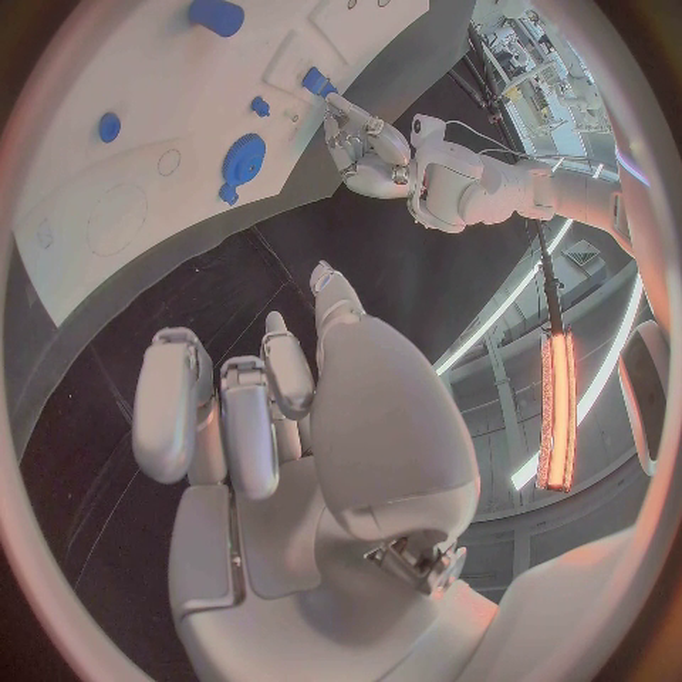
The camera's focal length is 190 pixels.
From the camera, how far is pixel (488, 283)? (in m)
Approximately 1.025 meters.
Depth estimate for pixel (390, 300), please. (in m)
Maybe 1.053 meters.
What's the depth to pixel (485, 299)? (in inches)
Roughly 41.9 inches.
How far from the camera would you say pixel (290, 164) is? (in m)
0.293 meters.
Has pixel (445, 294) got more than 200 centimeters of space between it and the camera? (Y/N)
N
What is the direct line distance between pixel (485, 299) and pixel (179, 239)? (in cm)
Around 151.9 centimeters, point to point.
